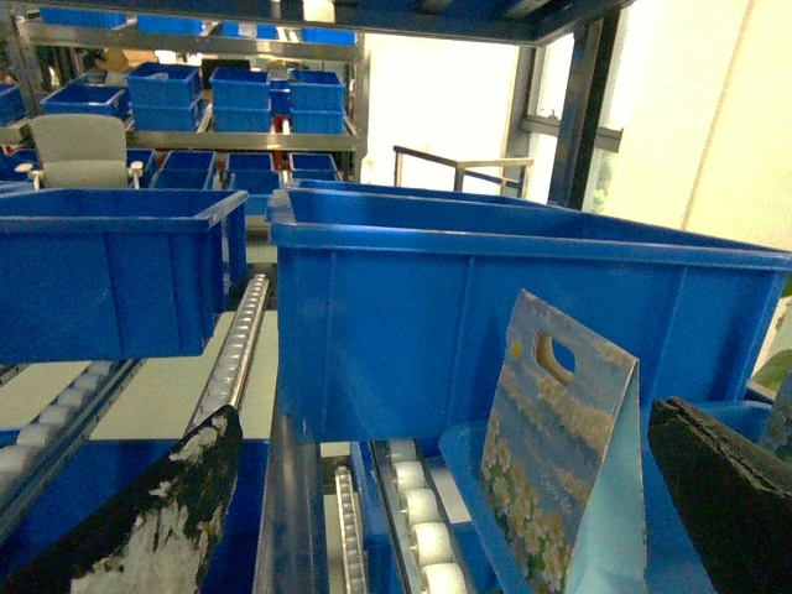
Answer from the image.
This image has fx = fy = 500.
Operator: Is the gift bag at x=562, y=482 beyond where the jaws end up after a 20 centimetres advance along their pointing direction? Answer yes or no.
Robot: No
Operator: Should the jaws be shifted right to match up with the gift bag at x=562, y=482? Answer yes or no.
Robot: Yes
